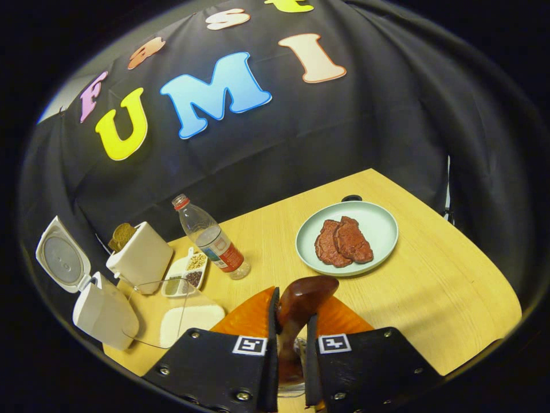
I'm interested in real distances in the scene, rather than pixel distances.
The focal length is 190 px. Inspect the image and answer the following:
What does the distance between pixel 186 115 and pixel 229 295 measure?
655 mm

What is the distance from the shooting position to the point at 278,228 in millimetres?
479

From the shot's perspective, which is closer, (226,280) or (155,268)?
(226,280)

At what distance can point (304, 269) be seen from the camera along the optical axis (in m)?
0.32

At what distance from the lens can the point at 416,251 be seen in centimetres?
23.8

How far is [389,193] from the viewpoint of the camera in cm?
40.4

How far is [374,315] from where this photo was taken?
0.19m

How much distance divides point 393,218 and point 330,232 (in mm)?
127

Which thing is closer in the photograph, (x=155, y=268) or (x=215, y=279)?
(x=215, y=279)

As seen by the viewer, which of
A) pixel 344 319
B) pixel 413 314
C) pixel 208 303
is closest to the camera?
pixel 344 319

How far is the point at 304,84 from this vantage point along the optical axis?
49.3 cm

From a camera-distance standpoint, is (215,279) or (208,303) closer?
(208,303)

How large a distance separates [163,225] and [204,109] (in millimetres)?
582

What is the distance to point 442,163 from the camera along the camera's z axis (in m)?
0.49

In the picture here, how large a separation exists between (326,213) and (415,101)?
62.3cm

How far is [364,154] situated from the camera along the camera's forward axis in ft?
1.97

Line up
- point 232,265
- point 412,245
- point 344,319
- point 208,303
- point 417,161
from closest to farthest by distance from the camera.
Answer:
point 344,319, point 412,245, point 208,303, point 232,265, point 417,161

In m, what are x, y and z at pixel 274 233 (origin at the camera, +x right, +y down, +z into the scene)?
(-0.003, 0.077, 0.465)

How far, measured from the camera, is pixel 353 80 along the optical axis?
18.39 inches

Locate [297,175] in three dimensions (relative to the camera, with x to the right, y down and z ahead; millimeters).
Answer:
(77, -126, 644)

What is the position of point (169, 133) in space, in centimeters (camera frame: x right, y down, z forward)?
(-40.4, -31.0, 55.8)

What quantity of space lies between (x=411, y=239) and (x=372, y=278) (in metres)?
0.11

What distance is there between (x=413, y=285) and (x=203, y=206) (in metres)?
0.71
